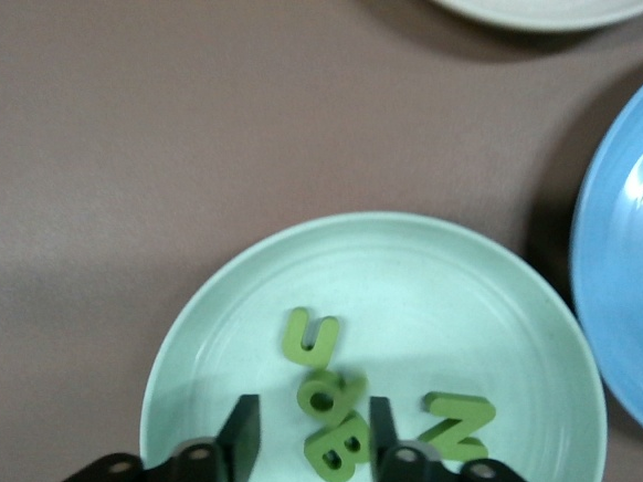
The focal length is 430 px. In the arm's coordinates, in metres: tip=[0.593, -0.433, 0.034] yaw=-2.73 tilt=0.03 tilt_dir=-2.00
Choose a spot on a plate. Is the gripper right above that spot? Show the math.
Plate: at (441, 312)
Going straight down, the gripper lands at: (315, 408)
Gap right in the image ≈ 0.056 m
Gap up in the image ≈ 0.040 m
Image right, in the arm's axes = (cos(yaw), sin(yaw)) = (cos(-2.73), sin(-2.73)) = (-0.916, -0.400)
Image up, in the arm's axes = (-sin(yaw), cos(yaw)) = (0.400, -0.916)
Move = gap right × image right + gap up × image up = 0.056 × (-0.916, -0.400) + 0.040 × (0.400, -0.916) = (-0.035, -0.059) m
New position = tip + move = (0.593, -0.433) + (-0.035, -0.059) = (0.558, -0.492) m
Length of the move = √((-0.035)² + (-0.059)²) = 0.069 m
Lined up (within 0.02 m)? 0.069 ≥ 0.02, so no
